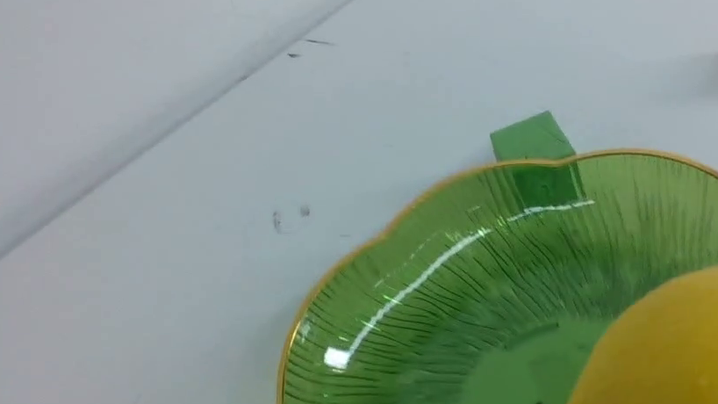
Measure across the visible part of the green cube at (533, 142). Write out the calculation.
Actual size ≈ 3.6 cm
Endpoints: (495, 157), (562, 131)
Apparent size = √((562 - 495)² + (157 - 131)²) = 72 px
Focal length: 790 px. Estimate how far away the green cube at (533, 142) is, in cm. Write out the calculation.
Distance from the camera = focal length · actual size / apparent size = 790 · 3.6 / 72 = 39.5 cm
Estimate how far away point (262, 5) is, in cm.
54.7
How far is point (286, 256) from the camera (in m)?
0.432
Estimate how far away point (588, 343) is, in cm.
35.8
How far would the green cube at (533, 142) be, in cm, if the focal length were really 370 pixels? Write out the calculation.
Distance from the camera = focal length · actual size / apparent size = 370 · 3.6 / 72 = 18.5 cm
